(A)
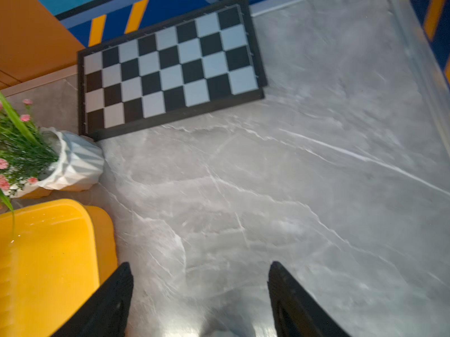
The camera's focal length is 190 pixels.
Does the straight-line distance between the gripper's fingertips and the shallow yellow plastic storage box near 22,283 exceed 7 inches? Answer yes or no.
yes
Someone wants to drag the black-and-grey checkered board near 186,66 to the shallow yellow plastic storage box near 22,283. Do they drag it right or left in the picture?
left
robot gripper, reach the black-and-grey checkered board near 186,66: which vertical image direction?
up
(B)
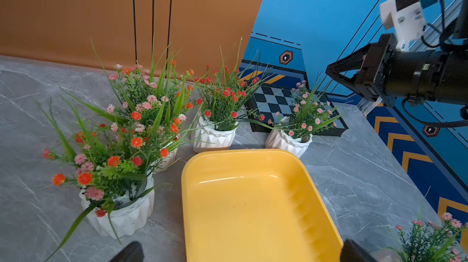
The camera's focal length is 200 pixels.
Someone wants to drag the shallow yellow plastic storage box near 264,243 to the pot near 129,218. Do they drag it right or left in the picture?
left
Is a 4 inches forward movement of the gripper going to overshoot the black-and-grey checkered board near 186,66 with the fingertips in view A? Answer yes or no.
no
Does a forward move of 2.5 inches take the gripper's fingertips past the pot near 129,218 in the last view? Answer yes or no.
no
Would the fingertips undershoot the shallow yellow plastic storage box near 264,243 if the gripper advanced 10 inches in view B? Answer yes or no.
no
